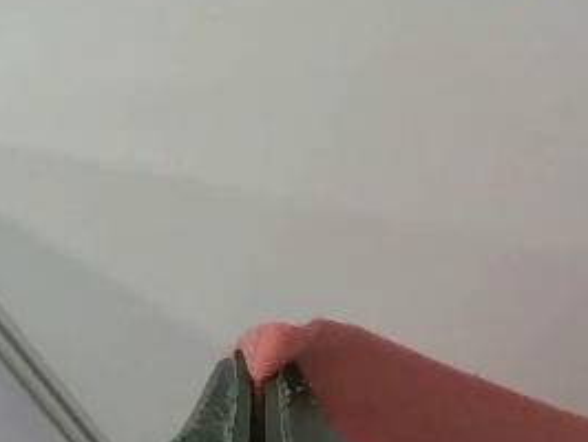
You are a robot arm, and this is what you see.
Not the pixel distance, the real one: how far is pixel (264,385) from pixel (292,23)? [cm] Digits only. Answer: 44.8
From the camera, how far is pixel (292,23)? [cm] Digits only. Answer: 55.0
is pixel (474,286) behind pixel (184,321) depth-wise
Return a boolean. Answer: false
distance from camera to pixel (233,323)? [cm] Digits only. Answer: 74.8
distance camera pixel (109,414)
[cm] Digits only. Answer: 95.6
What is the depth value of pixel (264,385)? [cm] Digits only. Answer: 12.7
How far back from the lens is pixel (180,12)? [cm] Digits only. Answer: 59.2
